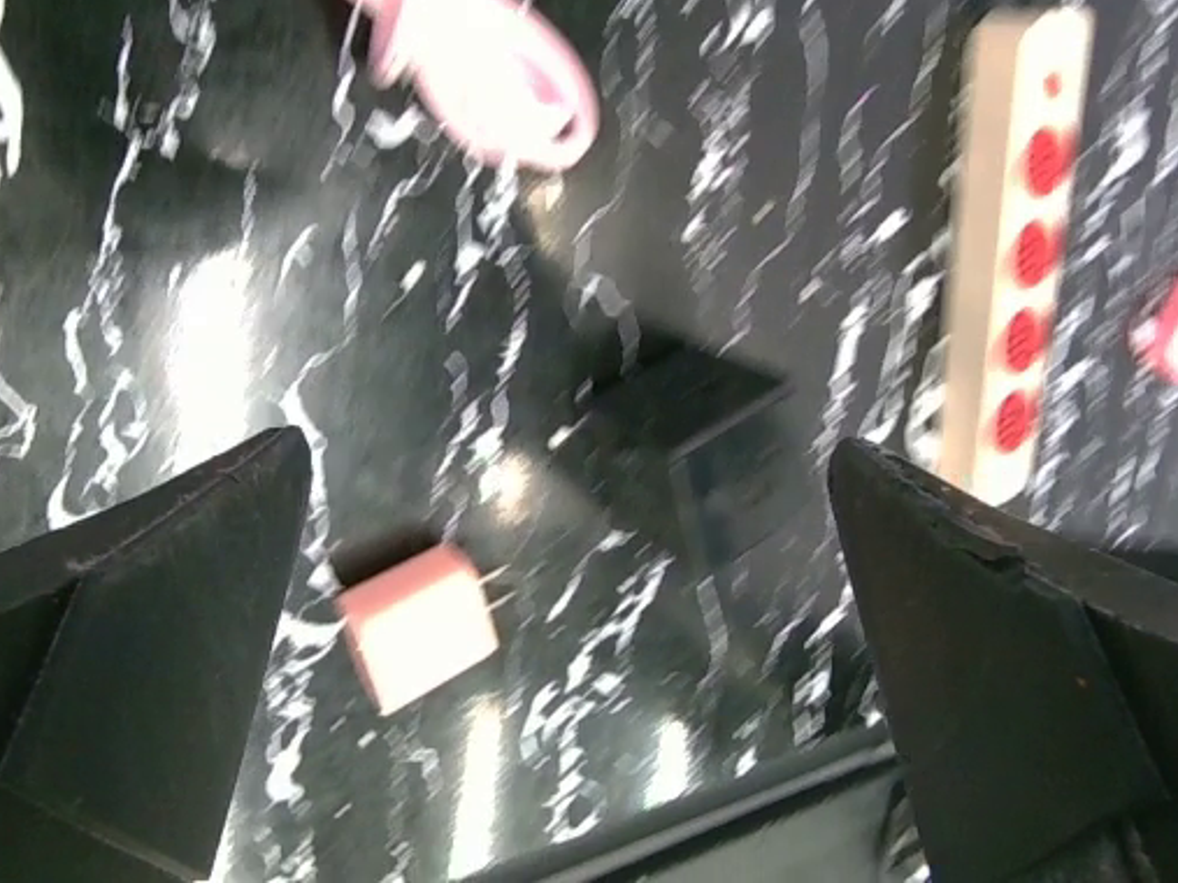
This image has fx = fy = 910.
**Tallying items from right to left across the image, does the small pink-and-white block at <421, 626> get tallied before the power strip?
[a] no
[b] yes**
a

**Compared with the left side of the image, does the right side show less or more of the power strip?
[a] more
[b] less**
a

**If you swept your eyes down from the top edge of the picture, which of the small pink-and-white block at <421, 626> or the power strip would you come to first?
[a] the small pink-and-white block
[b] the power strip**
b

